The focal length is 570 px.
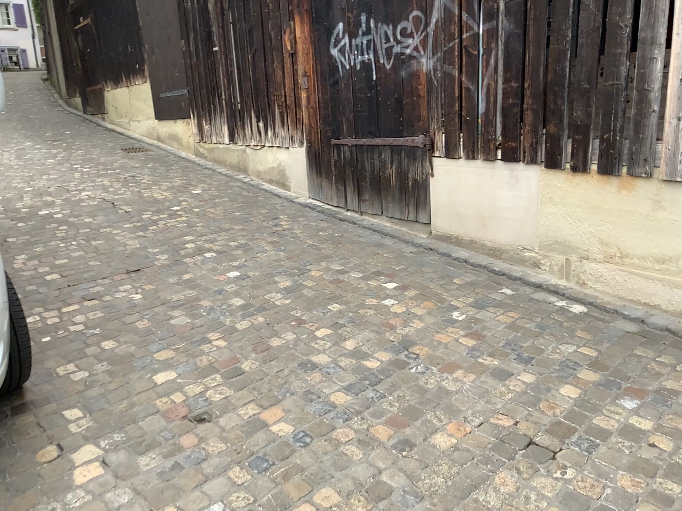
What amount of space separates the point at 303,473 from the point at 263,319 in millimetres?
1358

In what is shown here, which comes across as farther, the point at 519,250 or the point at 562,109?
the point at 519,250

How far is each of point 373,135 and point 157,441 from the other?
3.27m

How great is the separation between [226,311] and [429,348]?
4.13 feet

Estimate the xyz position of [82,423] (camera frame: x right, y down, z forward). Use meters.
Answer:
(-1.06, 0.71, 2.39)

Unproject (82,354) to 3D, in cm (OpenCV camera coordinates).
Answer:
(-132, 51, 295)

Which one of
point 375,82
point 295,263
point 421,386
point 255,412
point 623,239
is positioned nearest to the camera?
point 255,412

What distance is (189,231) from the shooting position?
4992 millimetres

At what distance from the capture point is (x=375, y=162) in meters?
4.86

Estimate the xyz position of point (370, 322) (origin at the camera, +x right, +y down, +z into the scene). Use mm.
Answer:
(201, 379, 3244)

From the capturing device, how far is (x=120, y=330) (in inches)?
127

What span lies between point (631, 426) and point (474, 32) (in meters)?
2.60

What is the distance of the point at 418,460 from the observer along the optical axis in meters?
2.12

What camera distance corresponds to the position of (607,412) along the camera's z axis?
2.36m

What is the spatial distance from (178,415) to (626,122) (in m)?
2.76

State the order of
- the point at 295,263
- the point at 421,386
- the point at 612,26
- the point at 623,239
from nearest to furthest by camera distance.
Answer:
the point at 421,386 → the point at 612,26 → the point at 623,239 → the point at 295,263

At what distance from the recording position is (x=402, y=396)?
253cm

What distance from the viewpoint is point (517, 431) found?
89.2 inches

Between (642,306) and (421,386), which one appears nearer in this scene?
(421,386)

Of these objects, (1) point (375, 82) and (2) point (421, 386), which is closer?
(2) point (421, 386)

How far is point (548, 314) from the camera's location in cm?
327

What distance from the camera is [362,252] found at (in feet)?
14.4

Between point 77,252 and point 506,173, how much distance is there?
330 centimetres
